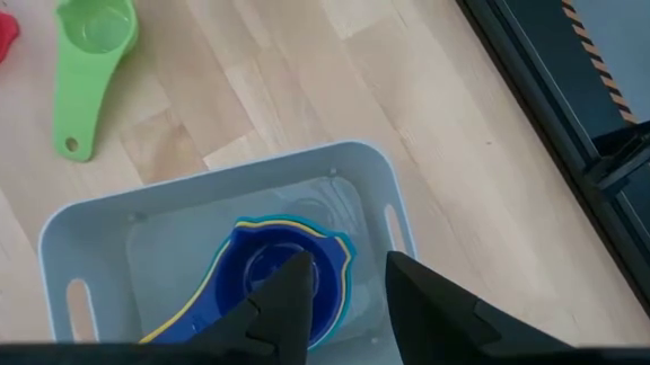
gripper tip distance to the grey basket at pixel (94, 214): 0.175 m.
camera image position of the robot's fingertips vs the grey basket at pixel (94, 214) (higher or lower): Lower.
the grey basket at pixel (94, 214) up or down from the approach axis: Down.
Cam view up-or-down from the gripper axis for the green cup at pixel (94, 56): Up.
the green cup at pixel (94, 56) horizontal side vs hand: Left.
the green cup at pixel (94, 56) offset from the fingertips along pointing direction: 0.181 m.
